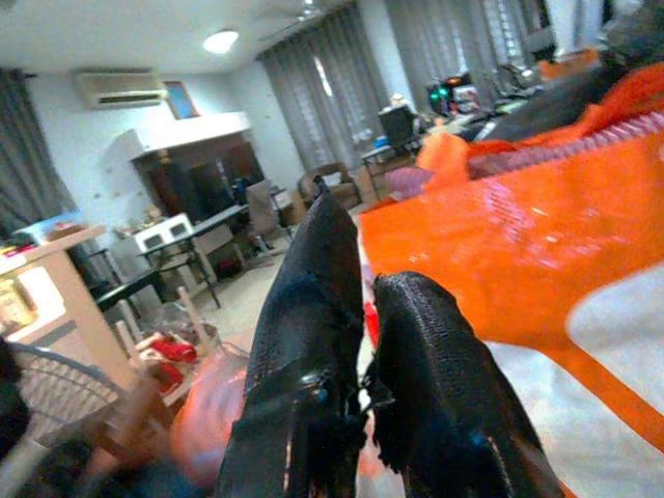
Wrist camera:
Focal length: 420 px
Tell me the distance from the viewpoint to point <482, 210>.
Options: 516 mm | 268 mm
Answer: 268 mm
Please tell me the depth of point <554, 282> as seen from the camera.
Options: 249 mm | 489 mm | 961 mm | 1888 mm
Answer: 249 mm
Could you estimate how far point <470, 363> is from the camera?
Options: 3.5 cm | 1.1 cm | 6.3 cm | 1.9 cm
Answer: 6.3 cm
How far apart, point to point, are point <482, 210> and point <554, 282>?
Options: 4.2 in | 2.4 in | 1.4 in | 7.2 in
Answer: 2.4 in
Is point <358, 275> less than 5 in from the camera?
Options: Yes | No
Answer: Yes
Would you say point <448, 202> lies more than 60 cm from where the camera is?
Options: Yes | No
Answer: No
